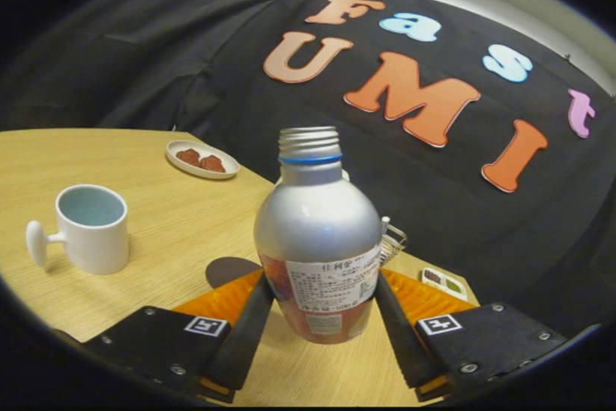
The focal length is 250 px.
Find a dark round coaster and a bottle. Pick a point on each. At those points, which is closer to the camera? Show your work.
Dark round coaster: at (228, 268), depth ~ 31.4 cm
Bottle: at (318, 232), depth ~ 9.6 cm
Compare the depths: 9.6 < 31.4
Closer: bottle
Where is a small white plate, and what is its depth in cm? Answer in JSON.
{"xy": [181, 145], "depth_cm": 58.3}
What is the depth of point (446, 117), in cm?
66.2
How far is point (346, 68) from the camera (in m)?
0.724
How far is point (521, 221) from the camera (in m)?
0.625
